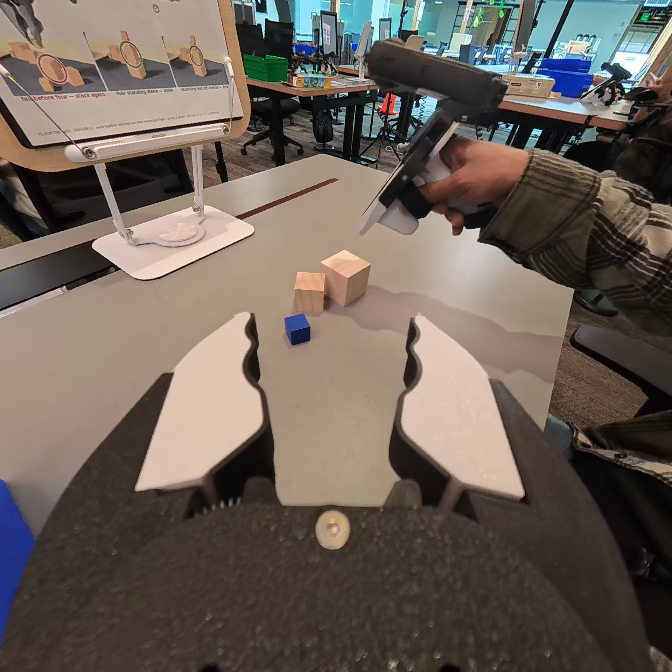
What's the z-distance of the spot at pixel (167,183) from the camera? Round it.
about 41 inches
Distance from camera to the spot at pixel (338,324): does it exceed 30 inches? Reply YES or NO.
NO
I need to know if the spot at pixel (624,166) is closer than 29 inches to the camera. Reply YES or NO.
NO
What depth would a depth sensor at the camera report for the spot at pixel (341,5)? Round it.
about 194 inches
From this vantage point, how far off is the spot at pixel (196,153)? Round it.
about 18 inches
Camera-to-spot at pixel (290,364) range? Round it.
about 13 inches
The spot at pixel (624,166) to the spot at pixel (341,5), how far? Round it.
about 238 inches
